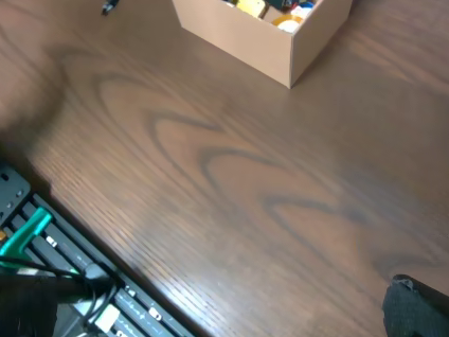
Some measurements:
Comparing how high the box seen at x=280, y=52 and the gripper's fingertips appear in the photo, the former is higher.
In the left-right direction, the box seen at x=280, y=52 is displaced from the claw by 7.1 cm to the right.
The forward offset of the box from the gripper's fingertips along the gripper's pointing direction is 34.2 cm.
